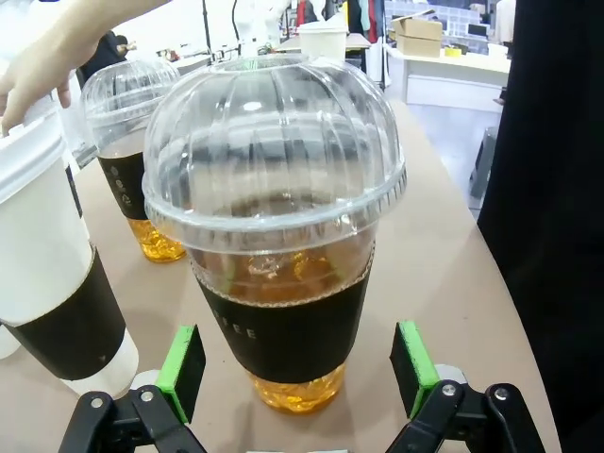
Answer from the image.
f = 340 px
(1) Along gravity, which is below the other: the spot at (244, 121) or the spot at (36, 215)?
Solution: the spot at (36, 215)
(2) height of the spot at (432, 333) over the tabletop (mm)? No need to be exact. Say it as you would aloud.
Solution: zero millimetres
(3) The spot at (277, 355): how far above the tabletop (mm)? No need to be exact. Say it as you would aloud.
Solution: seventy-nine millimetres
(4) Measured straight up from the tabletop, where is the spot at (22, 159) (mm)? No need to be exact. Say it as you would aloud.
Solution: one hundred sixty-three millimetres
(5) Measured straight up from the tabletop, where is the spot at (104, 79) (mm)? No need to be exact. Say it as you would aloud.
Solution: one hundred seventy-three millimetres
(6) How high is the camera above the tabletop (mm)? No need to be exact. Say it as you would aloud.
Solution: one hundred ninety-three millimetres
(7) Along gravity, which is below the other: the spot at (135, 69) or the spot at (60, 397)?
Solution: the spot at (60, 397)
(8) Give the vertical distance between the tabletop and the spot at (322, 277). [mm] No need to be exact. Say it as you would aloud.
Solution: one hundred twenty-one millimetres
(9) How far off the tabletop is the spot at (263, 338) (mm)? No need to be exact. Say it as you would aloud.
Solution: ninety-one millimetres
